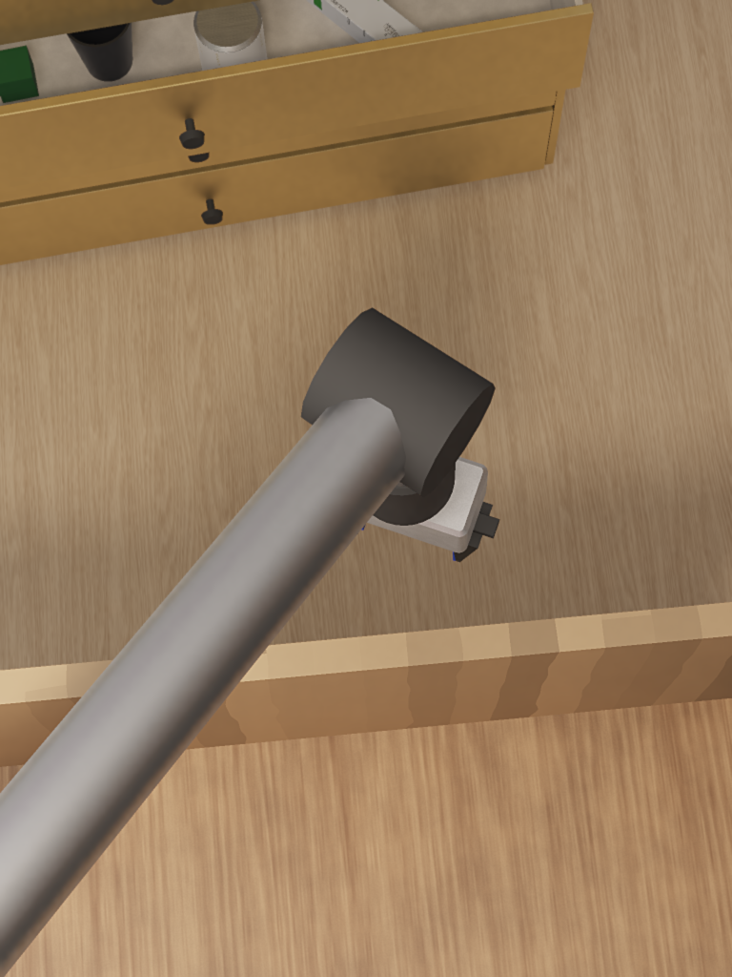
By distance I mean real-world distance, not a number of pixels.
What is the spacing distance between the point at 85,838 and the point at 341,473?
0.684 feet

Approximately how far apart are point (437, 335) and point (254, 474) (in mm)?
298

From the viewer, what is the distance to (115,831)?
0.786m

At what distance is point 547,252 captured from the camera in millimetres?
2386

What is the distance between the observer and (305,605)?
7.388 ft

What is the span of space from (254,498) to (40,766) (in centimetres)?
16.5

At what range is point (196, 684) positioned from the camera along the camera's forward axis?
80.6 cm

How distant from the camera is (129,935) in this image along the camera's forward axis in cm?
123.0

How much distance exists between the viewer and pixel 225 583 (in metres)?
0.826

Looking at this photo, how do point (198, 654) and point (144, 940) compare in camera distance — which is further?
point (144, 940)

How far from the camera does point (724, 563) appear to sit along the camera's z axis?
2258 millimetres

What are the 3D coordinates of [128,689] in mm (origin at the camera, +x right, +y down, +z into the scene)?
(-103, 87, 796)

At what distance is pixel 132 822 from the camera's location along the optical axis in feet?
4.110

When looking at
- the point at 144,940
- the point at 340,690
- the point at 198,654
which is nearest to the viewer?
the point at 198,654

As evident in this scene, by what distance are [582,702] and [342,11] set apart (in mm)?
1080

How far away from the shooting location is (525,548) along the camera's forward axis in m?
2.268

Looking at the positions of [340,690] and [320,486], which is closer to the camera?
[320,486]

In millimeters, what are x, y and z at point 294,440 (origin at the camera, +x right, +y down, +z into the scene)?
(-90, -61, 2316)

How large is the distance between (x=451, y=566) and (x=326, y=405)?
1381 mm

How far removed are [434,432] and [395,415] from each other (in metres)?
0.021

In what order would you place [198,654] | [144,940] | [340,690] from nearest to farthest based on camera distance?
[198,654] → [340,690] → [144,940]

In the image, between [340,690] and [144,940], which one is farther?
[144,940]

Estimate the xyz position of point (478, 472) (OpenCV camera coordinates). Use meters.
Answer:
(0.065, -0.009, 1.054)
